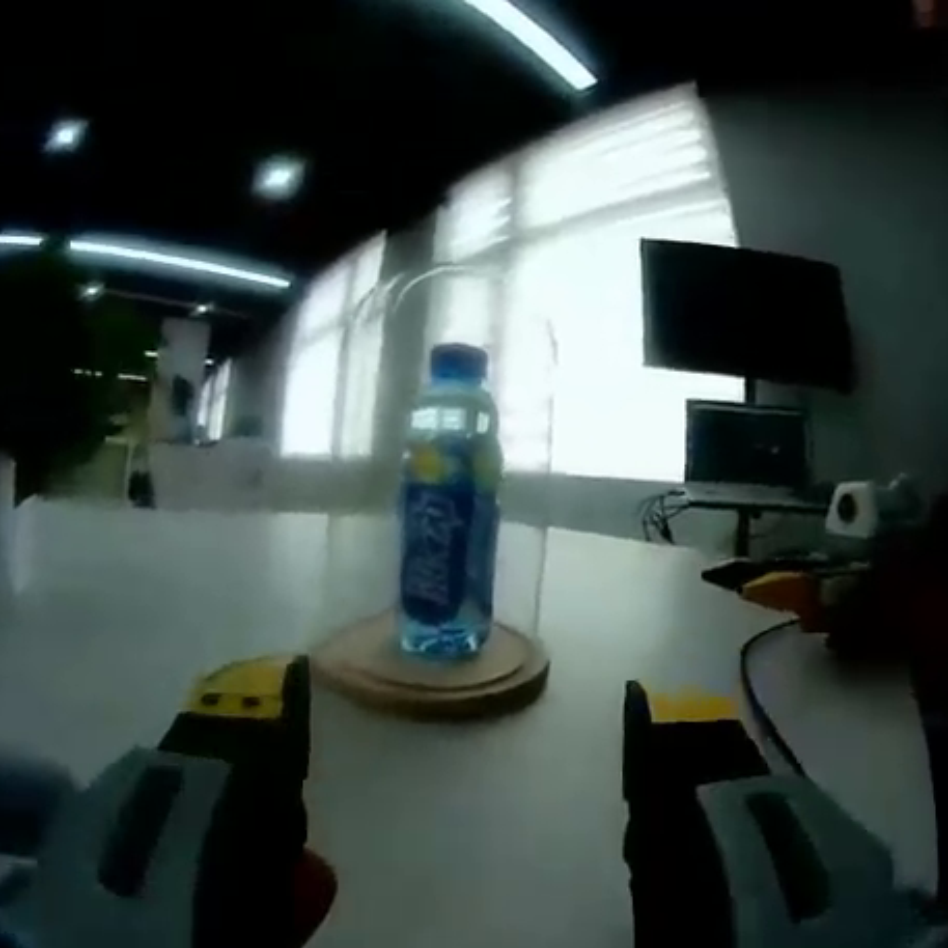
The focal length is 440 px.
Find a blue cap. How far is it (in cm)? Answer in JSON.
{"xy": [457, 361], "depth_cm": 28.3}
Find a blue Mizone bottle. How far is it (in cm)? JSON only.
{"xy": [453, 447], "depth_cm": 26.9}
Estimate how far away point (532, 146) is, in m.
1.979
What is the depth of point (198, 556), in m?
0.505
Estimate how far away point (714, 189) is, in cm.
129.2
